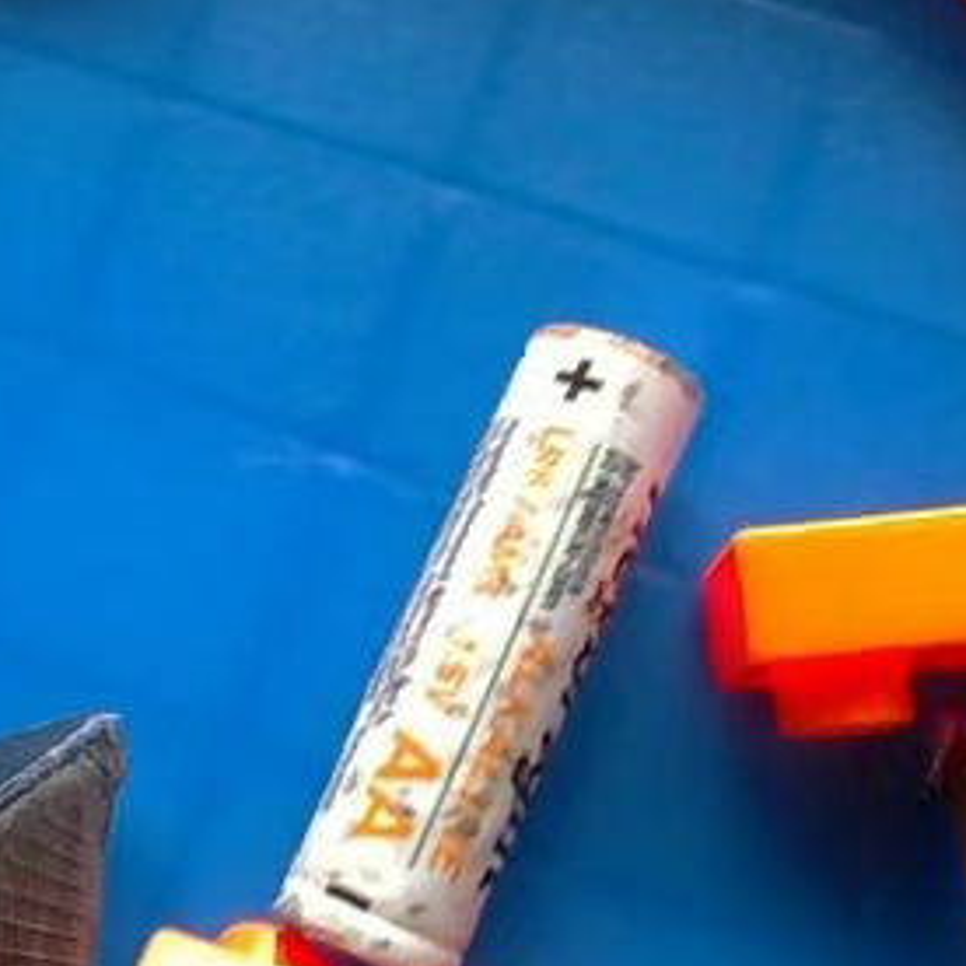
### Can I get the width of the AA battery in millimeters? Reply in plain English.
It measures about 14 millimetres.

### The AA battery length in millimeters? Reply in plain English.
Approximately 51 millimetres.

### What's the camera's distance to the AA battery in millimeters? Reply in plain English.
Estimated at 102 millimetres.

